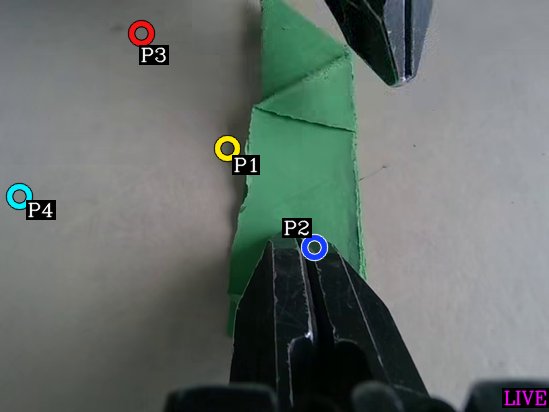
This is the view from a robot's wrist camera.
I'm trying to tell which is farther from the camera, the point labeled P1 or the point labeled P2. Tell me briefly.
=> The point labeled P1 is further away.
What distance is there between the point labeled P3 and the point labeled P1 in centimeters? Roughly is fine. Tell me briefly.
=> That's roughly 6cm.
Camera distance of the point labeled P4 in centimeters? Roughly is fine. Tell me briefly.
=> I'd estimate 10cm.
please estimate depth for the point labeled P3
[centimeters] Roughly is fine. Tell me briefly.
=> Around 13cm.
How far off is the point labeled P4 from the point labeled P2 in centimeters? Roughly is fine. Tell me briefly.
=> Looks like 9cm.
